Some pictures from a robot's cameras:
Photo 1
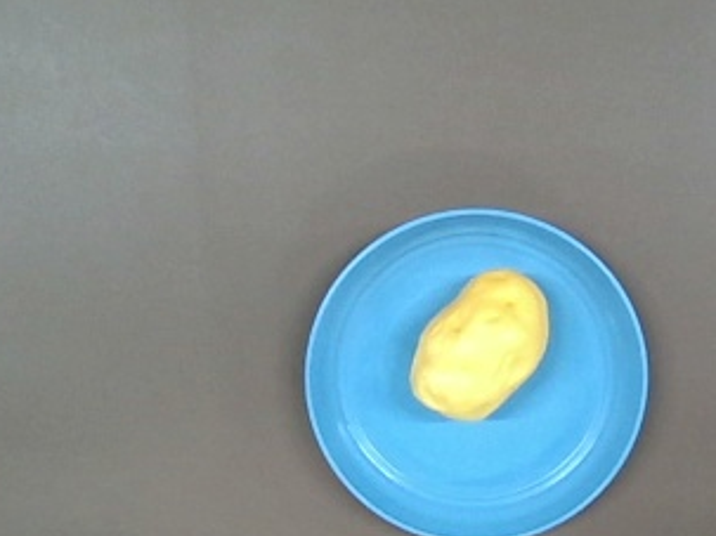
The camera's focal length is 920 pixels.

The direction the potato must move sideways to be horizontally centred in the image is left.
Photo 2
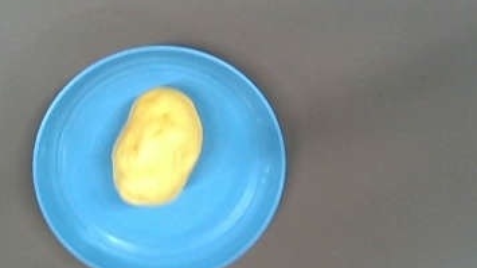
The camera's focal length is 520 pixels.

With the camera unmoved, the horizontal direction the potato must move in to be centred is right.
